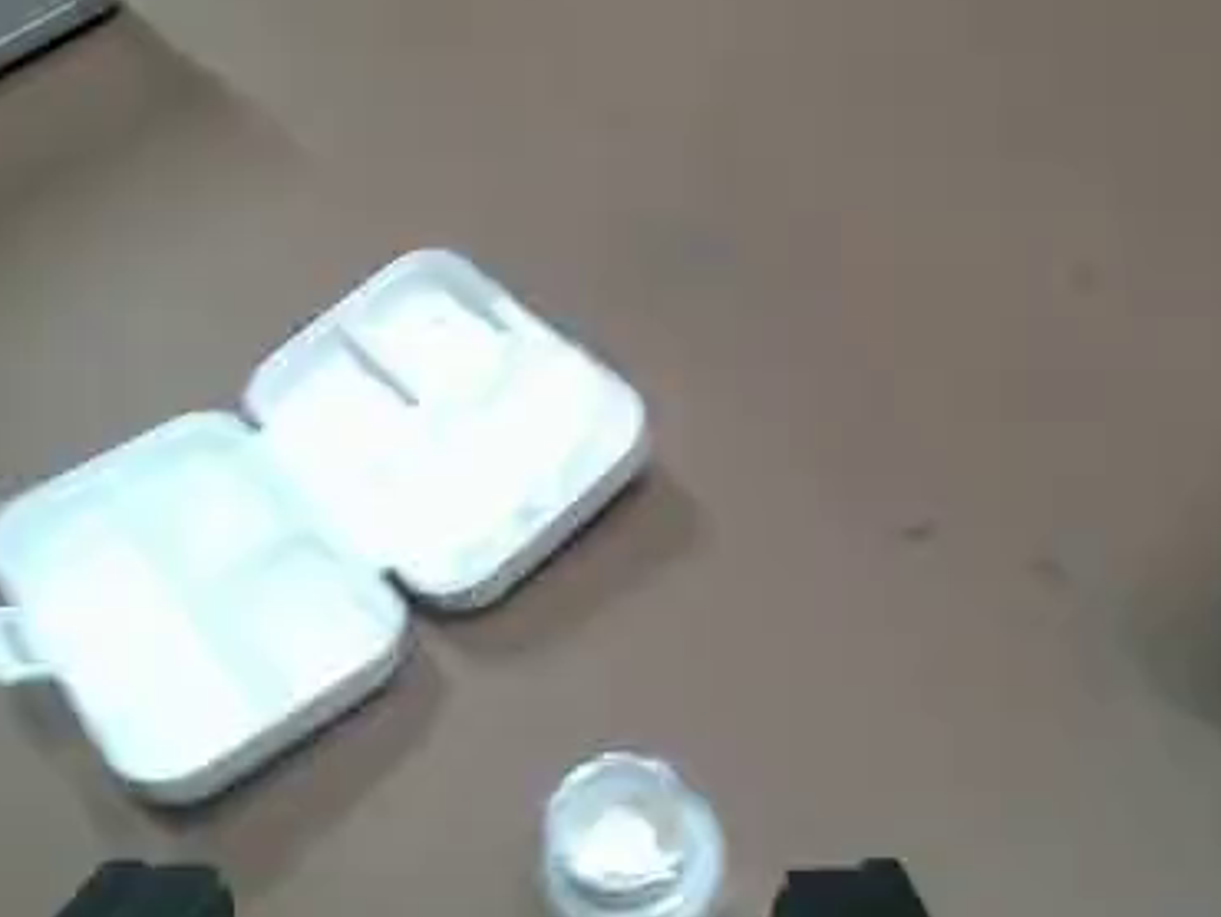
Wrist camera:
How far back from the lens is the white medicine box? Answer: 32.6 cm
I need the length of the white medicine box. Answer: 15.4 cm
